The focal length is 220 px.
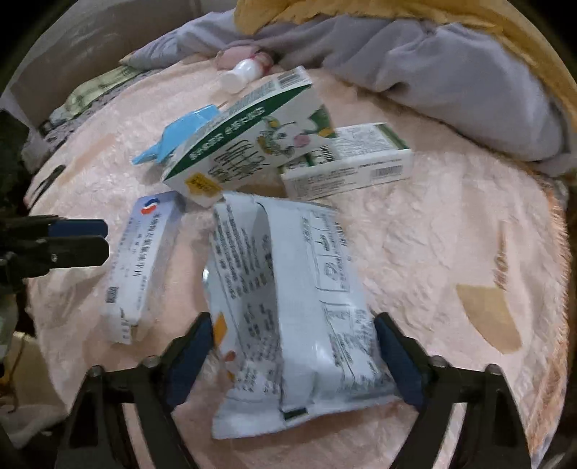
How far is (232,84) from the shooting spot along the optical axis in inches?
9.95

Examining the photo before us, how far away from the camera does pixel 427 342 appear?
0.100 meters

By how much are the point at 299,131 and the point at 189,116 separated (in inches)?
4.52

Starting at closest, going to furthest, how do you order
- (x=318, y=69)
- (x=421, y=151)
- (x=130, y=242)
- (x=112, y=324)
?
(x=112, y=324) < (x=130, y=242) < (x=421, y=151) < (x=318, y=69)

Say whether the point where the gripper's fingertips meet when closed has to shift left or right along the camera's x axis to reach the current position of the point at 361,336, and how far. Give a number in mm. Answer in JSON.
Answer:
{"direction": "right", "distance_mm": 29}

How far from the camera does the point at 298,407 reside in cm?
7.0

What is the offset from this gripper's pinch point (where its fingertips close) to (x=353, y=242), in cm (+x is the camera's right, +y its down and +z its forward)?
(3.9, -4.5, 0.9)

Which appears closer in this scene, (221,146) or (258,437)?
(258,437)

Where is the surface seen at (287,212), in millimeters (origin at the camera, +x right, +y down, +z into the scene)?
(-2, -21, 109)

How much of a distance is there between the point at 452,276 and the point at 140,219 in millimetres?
233

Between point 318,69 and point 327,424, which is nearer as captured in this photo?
point 327,424

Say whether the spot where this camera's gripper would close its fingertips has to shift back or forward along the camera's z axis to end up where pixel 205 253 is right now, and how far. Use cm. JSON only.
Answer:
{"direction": "forward", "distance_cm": 2.1}

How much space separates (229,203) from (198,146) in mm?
52

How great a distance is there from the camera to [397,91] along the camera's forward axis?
6.69 inches

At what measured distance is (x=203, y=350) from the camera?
0.088m

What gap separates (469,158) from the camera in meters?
0.148

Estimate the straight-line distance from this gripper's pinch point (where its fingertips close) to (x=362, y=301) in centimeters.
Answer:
4.8

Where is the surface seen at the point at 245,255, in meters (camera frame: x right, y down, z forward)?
(-0.022, 0.000, 0.105)

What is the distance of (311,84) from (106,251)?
159 mm

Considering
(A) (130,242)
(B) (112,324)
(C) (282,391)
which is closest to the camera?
(C) (282,391)

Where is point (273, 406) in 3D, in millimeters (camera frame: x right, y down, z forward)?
(-6, 58, 71)

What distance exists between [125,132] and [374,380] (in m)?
0.487

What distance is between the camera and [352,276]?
10.4 cm

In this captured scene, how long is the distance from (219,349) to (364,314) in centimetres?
7.0

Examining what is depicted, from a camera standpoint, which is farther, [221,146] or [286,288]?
[221,146]

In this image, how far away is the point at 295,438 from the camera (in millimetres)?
82

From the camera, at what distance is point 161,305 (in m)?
0.129
